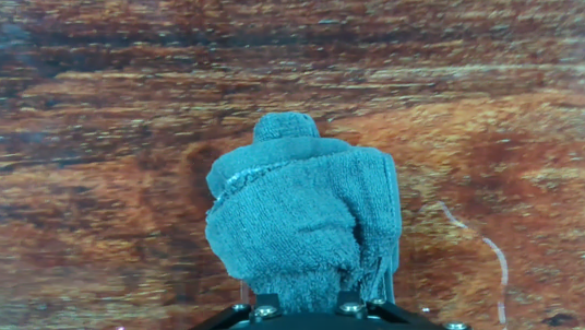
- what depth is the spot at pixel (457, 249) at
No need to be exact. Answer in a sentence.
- Measured from the camera, the spot at pixel (457, 249) is 0.30 m away.
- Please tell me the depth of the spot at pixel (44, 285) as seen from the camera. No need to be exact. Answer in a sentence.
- From the look of it, the spot at pixel (44, 285) is 0.31 m from the camera.
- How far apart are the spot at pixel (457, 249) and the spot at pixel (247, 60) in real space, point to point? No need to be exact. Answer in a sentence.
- Measured point to point, the spot at pixel (457, 249) and the spot at pixel (247, 60) are 0.18 m apart.
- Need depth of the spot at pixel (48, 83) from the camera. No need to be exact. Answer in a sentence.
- The camera sees the spot at pixel (48, 83) at a depth of 0.32 m.
